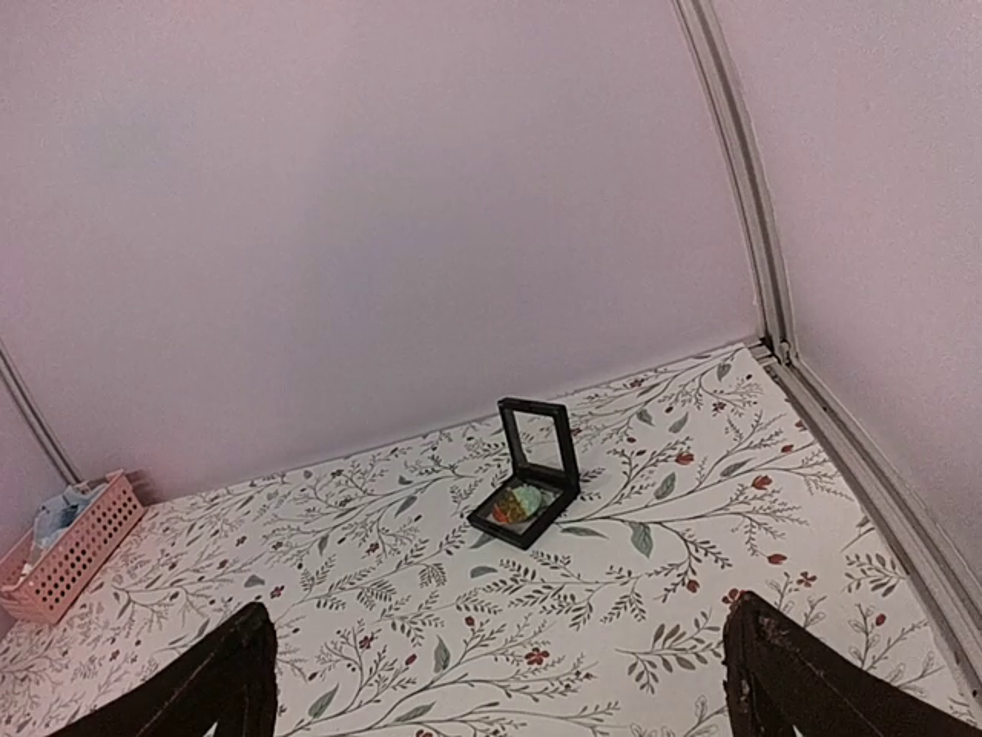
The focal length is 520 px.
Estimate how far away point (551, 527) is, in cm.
39.5
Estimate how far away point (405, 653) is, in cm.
32.7
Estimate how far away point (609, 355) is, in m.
0.584
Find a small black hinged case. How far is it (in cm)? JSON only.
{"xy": [540, 487], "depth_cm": 43.6}
